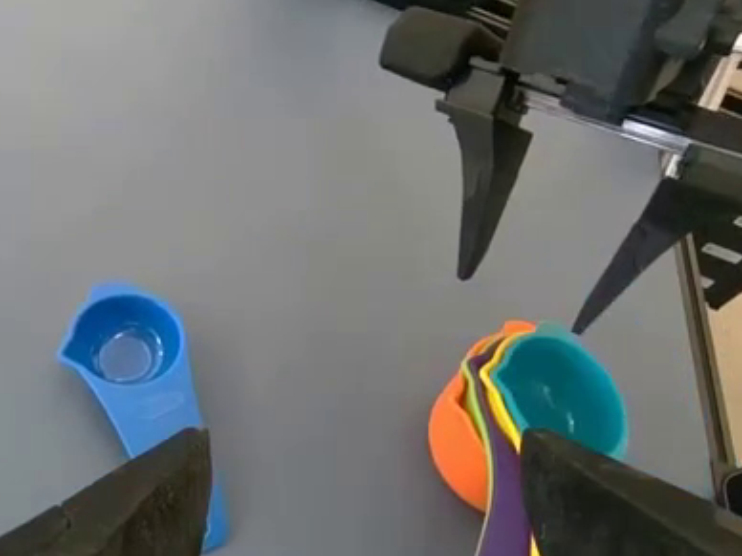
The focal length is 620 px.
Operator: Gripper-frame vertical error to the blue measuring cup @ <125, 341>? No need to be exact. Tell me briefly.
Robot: Move 0.05 m down.
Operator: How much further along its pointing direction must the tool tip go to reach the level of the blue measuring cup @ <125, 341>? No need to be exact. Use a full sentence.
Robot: The axial distance from the jaws to the blue measuring cup @ <125, 341> is 0.20 m.
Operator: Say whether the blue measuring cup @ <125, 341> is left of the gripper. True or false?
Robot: True
